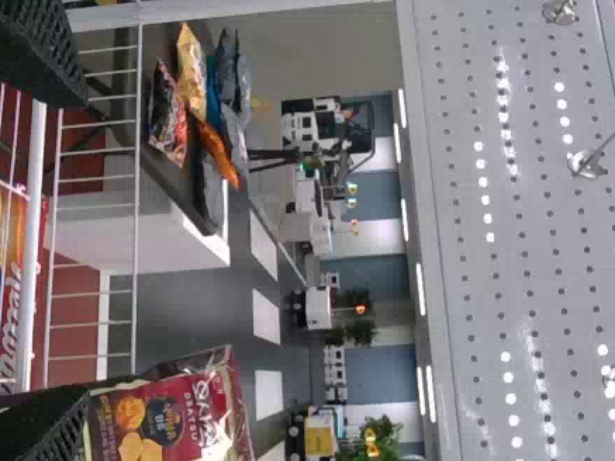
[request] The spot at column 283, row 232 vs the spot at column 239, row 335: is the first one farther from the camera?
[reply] yes
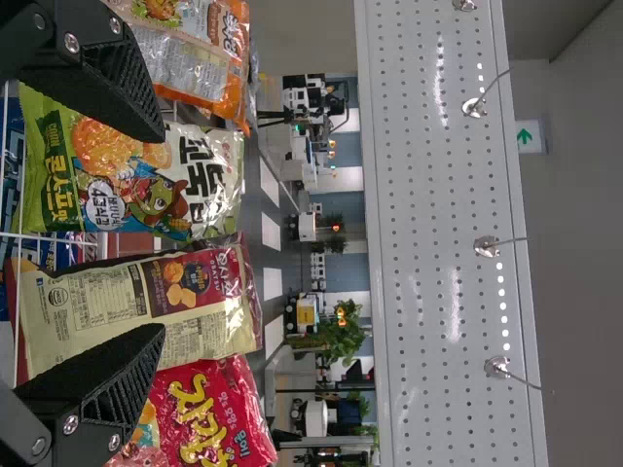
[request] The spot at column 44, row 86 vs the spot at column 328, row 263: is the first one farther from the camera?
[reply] no
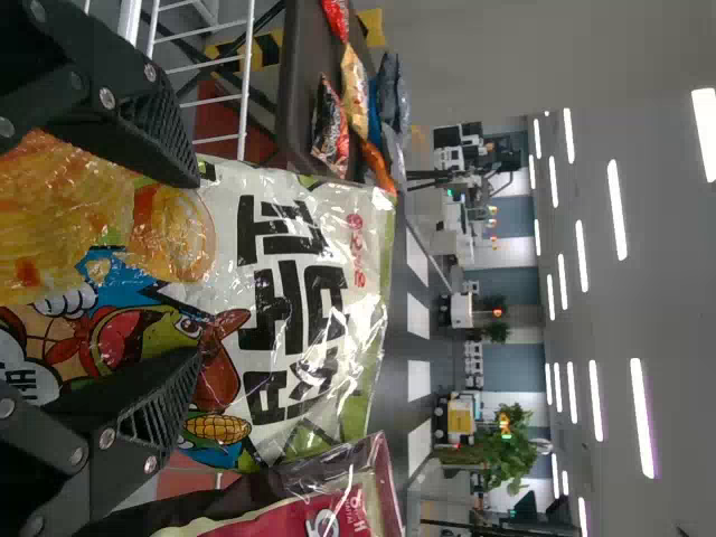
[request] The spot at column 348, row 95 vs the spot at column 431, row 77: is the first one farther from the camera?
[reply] no
